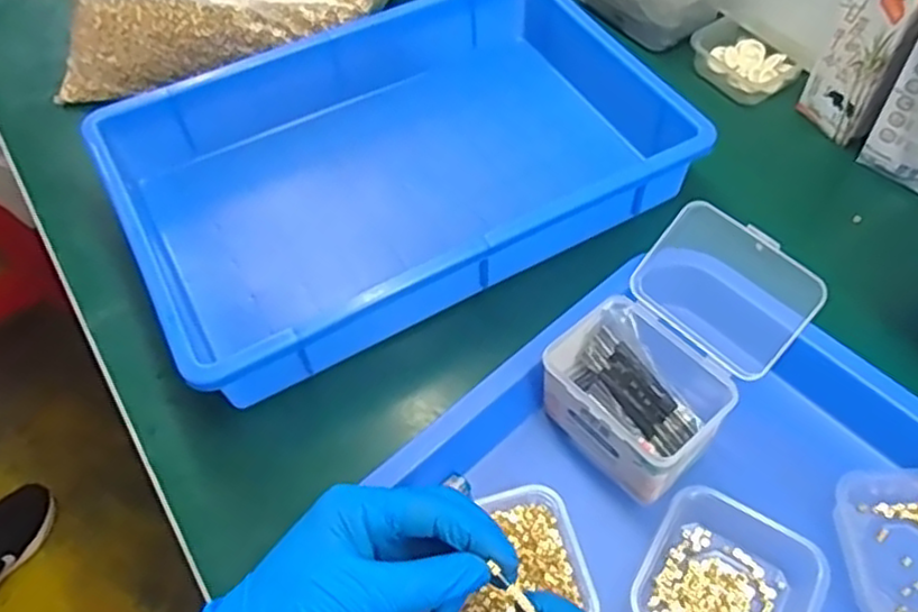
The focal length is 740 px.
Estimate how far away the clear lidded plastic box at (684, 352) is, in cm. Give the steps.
Opposite edges: (767, 236), (584, 456)
Physical span ≈ 16.3 cm
Span in the image = √((767 - 584)² + (456 - 236)²) = 286 px
Depth = focal length × physical span / span in the image = 740 × 16.3 / 286 = 42.2 cm
